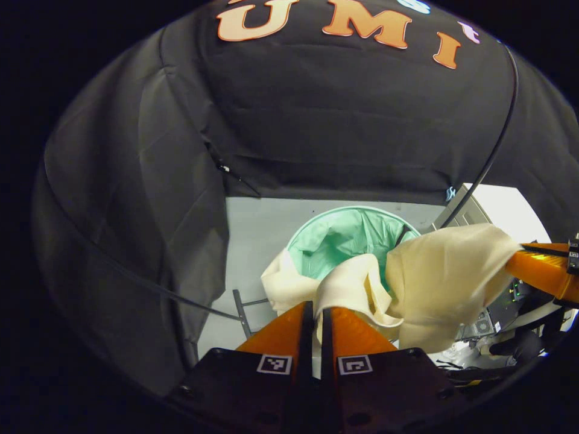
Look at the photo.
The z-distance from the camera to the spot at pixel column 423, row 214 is 1004 millimeters.
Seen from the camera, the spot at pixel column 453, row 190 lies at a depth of 923 millimeters.
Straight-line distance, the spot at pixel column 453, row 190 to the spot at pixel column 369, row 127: 798 millimeters.
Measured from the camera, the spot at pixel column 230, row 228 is 1027 millimeters away.
